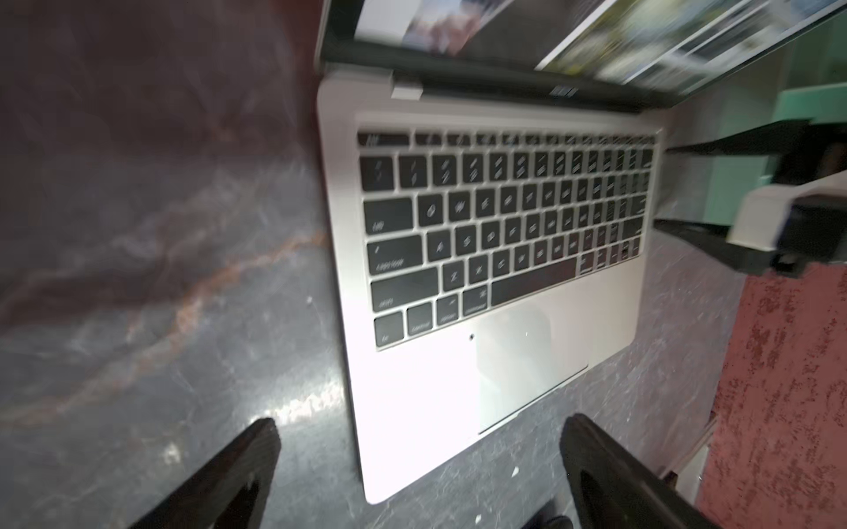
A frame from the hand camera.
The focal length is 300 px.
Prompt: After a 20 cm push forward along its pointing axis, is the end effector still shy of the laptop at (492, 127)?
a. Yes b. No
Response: b

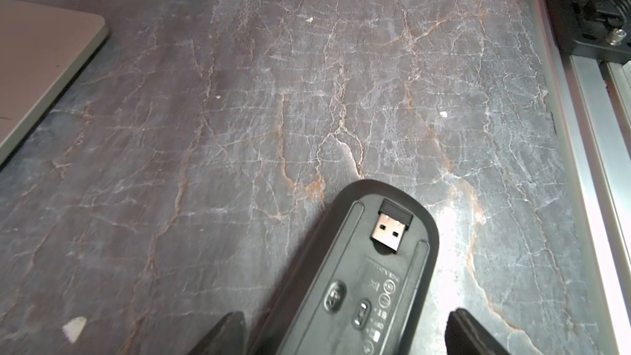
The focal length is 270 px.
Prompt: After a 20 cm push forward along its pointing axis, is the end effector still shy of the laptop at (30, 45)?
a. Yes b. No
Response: b

